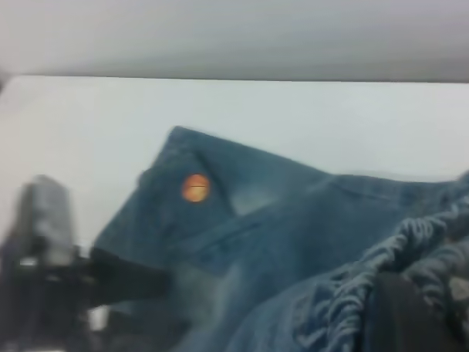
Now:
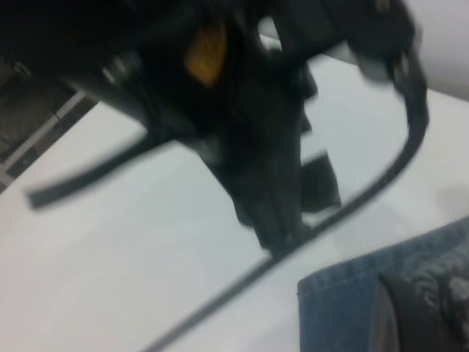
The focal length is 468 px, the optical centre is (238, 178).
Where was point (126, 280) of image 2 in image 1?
out of view
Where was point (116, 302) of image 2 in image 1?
out of view
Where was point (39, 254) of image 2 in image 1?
out of view
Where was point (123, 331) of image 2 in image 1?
out of view
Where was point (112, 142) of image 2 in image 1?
out of view
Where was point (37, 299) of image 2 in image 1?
out of view
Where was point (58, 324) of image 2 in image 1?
out of view
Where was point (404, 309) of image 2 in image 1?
on the gripper
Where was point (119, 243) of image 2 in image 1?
out of view
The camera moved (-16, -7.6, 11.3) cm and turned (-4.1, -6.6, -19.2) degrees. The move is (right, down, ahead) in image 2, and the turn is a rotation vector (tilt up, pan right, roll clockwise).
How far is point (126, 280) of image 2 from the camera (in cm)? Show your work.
In image 1: out of view, so can't triangulate
Depth by eye ≈ 56.5 cm
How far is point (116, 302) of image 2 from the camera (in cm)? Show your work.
In image 1: out of view, so can't triangulate
Depth by eye ≈ 55.1 cm
